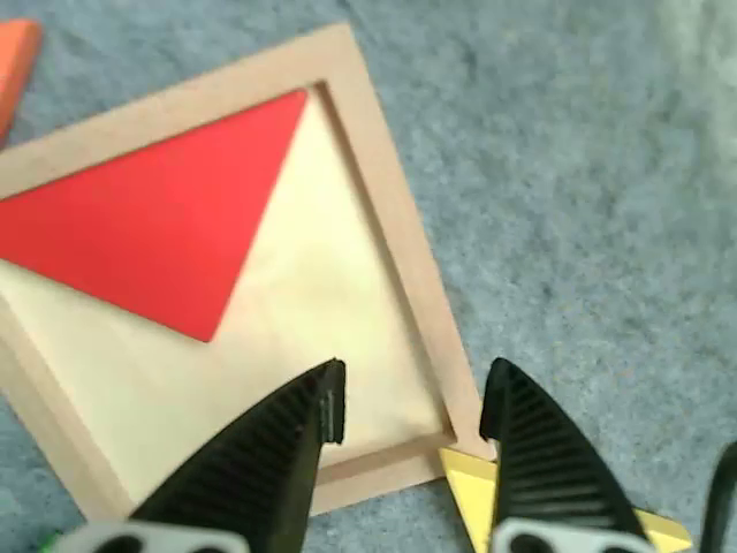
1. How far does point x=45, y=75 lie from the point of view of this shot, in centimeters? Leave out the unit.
12
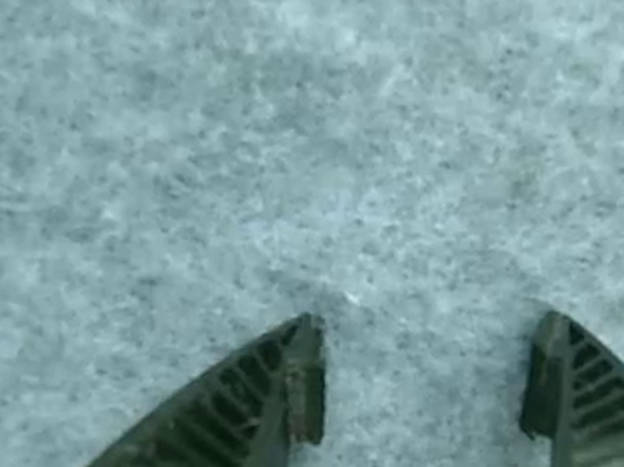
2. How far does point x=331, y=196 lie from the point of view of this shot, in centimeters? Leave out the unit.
12
